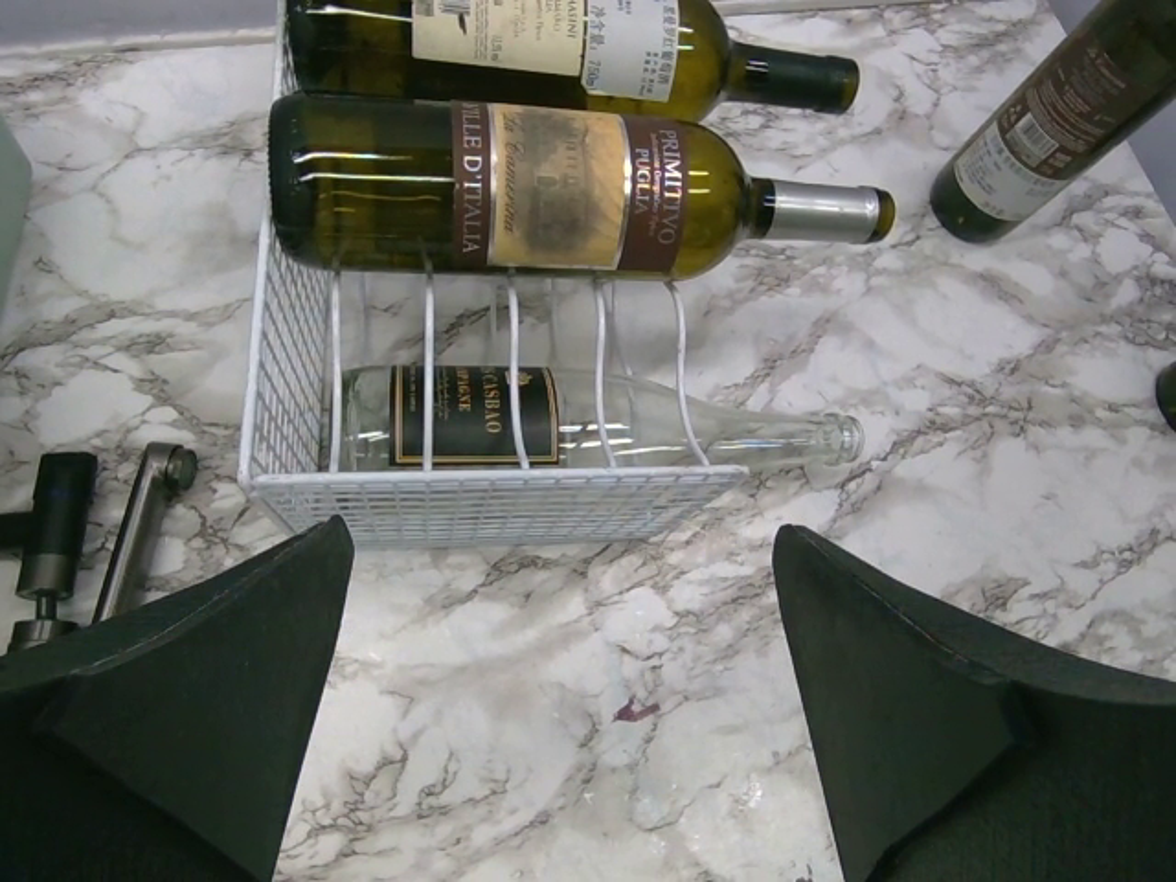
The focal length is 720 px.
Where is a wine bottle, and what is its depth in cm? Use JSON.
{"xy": [1108, 78], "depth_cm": 42.3}
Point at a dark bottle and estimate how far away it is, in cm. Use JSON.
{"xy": [618, 56], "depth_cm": 33.9}
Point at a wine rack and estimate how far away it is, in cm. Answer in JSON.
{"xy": [430, 506], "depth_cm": 31.2}
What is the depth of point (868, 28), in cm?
62.2
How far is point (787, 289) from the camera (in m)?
0.518
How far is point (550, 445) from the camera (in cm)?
35.1
